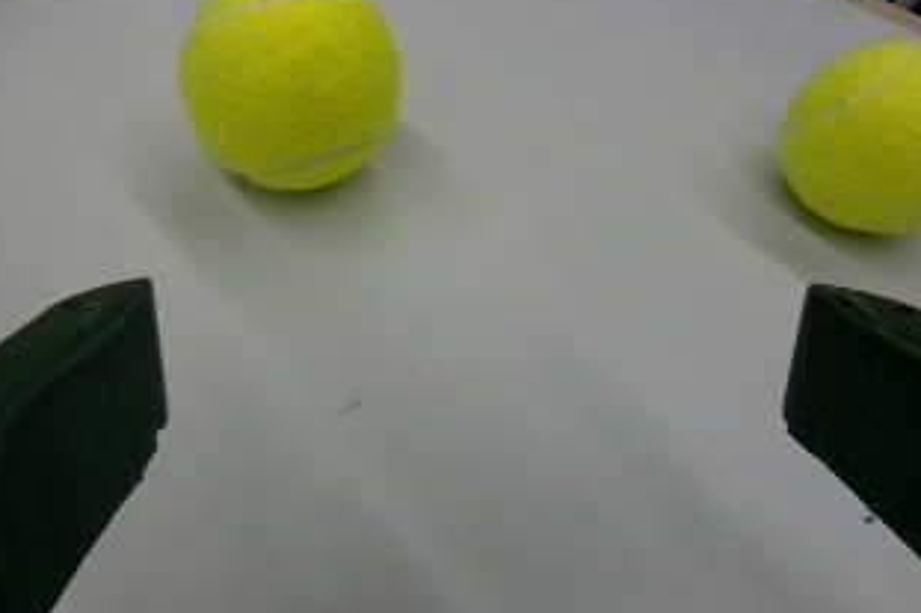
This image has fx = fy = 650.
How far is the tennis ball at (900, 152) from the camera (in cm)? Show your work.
Real span: about 6.2 cm
Edges: (900, 39), (900, 232)
Apparent span = 232 - 39 = 193 px
Distance = focal length * real span / apparent span = 650 * 6.2 / 193 = 20.9 cm
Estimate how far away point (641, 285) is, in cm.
20.9
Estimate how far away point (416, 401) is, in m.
0.17
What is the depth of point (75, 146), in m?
0.22
